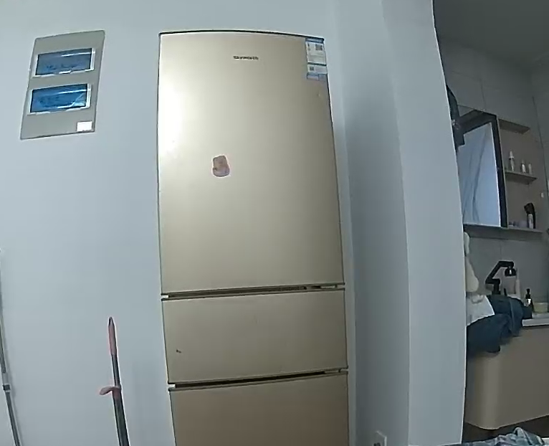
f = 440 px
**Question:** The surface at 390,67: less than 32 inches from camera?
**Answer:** nope

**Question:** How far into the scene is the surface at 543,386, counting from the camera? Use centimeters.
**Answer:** 144.4

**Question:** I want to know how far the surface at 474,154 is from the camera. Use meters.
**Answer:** 2.171

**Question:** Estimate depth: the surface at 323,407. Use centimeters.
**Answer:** 118.7

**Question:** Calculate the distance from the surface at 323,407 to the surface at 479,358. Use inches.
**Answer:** 26.4

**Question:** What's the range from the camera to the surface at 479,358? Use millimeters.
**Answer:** 1441

